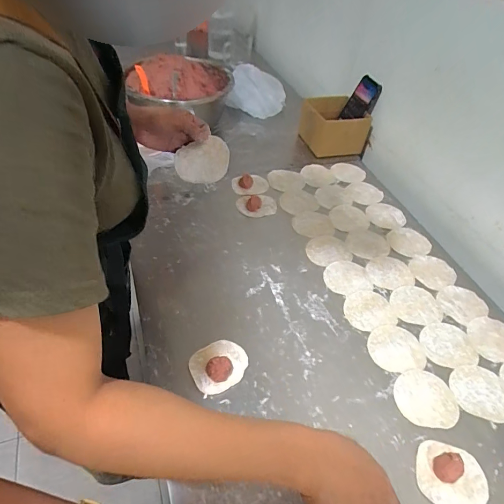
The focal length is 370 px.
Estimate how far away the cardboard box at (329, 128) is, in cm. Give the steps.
Endpoints: (298, 126), (371, 126)
Real span ≈ 19.1 cm
Span in the image = 371 − 298 = 73 px
Distance = focal length × real span / span in the image = 370 × 19.1 / 73 = 96.8 cm
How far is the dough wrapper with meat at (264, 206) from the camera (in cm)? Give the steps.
Endpoints: (236, 207), (276, 205)
Real span ≈ 8.5 cm
Span in the image = √((276 − 236)² + (207 − 205)²) = 40 px
Distance = focal length × real span / span in the image = 370 × 8.5 / 40 = 78.6 cm
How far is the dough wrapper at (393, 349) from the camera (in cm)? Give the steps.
Endpoints: (368, 350), (423, 350)
Real span ≈ 8.8 cm
Span in the image = 423 − 368 = 55 px
Distance = focal length × real span / span in the image = 370 × 8.8 / 55 = 59.2 cm
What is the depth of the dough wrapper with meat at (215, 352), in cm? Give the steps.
Endpoints: (193, 380), (245, 352)
Real span ≈ 8.6 cm
Span in the image = √((245 − 193)² + (380 − 352)²) = 59 px
Distance = focal length × real span / span in the image = 370 × 8.6 / 59 = 53.9 cm
